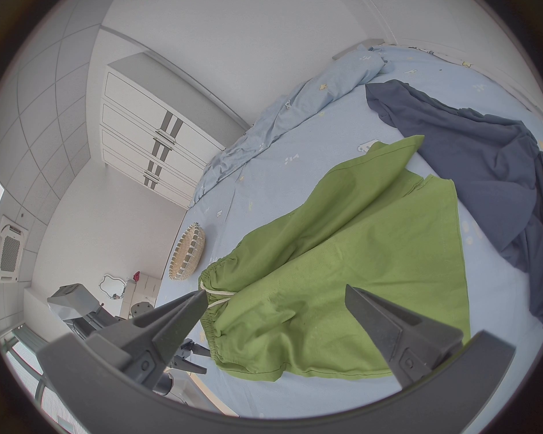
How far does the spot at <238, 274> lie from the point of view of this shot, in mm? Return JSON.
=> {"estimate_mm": 241}
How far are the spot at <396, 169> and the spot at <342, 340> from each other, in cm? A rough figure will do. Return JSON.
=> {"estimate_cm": 26}
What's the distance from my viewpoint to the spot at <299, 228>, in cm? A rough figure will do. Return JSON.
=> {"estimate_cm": 23}
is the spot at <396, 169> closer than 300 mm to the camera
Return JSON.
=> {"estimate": true}
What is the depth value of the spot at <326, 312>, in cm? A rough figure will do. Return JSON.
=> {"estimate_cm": 18}
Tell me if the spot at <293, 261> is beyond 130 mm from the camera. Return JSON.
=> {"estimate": true}
